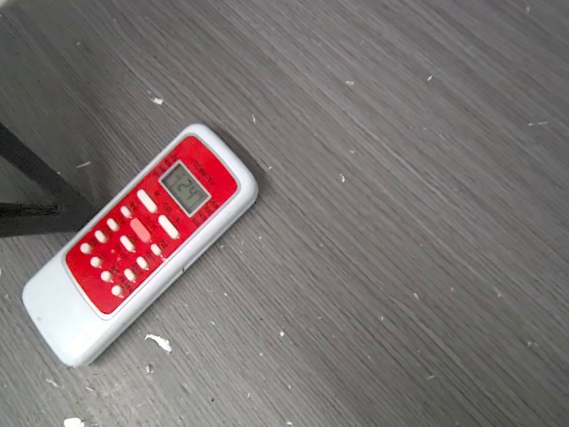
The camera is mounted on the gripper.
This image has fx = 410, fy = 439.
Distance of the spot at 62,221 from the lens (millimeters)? 218
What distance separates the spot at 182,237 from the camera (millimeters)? 208
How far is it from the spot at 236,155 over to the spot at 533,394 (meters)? 0.179
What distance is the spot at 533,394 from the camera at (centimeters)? 18.0
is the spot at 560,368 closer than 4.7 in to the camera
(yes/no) no
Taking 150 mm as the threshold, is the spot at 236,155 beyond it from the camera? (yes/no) yes
